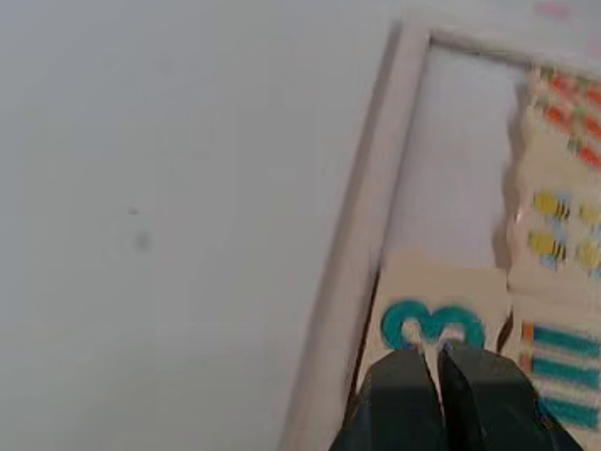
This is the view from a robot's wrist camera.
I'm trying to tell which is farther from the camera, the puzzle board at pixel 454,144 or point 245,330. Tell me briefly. The farther one is the puzzle board at pixel 454,144.
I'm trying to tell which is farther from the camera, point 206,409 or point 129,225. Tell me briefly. The farther one is point 129,225.
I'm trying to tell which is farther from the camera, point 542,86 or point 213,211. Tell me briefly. The farther one is point 542,86.
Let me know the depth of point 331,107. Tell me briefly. Approximately 6.8 in.
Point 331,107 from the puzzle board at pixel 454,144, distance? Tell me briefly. It comes to 1.3 in.
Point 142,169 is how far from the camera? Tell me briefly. Somewhere near 6.2 in.
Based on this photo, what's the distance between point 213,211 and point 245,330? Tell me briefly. About 1.2 in, straight-line.
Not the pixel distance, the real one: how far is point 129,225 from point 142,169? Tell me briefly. Around 0.6 in, point to point.
